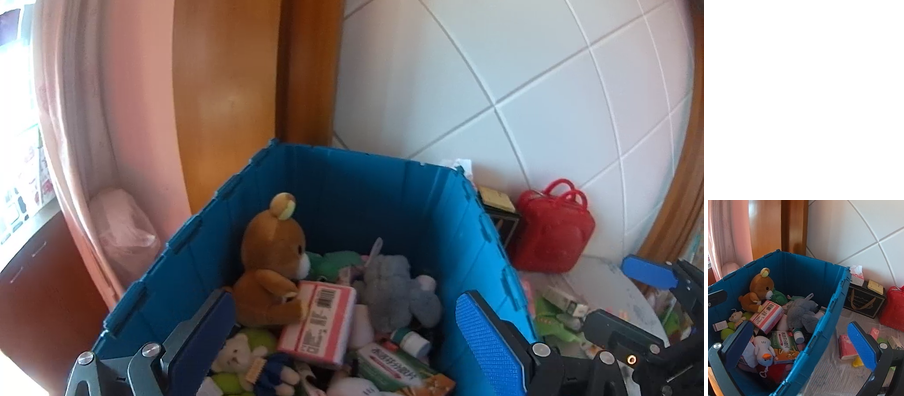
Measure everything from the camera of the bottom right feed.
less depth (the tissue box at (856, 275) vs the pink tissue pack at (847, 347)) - the pink tissue pack
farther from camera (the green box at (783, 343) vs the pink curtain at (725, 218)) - the pink curtain
